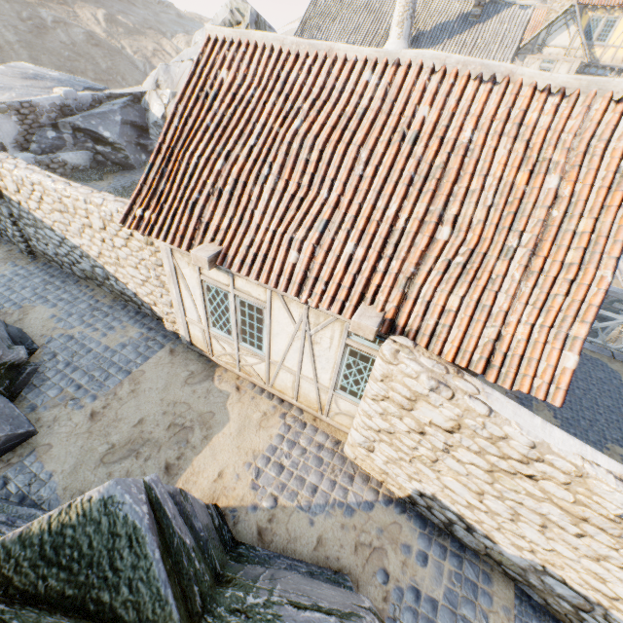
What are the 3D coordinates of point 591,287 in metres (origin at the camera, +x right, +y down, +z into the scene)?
(3.53, -0.30, 3.93)

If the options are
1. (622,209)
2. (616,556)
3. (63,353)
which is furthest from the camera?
(63,353)

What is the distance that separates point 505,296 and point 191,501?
16.1 ft

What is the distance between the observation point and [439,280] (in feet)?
14.3

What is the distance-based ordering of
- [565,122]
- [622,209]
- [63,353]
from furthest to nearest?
[63,353] > [565,122] > [622,209]

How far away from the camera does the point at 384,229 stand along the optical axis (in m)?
4.67

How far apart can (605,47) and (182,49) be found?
6204cm

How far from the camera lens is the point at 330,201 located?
16.5 feet

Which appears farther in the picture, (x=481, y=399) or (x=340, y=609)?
(x=481, y=399)

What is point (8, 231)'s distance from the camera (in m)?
9.82

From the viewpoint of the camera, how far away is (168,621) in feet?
7.82

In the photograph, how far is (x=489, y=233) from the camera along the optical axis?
430 centimetres

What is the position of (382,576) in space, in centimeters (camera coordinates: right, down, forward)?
(107, 403, 473)

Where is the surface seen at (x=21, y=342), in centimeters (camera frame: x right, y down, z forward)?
(-663, 70, 713)

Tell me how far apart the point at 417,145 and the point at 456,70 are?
128 cm

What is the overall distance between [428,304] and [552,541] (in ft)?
11.1

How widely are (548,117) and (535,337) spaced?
3085mm

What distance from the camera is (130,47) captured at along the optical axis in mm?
48875

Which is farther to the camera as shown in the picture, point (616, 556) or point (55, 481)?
point (55, 481)

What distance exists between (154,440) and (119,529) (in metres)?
3.45

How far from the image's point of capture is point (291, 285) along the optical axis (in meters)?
4.97

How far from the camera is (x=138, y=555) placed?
8.68 feet

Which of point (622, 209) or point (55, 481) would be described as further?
point (55, 481)
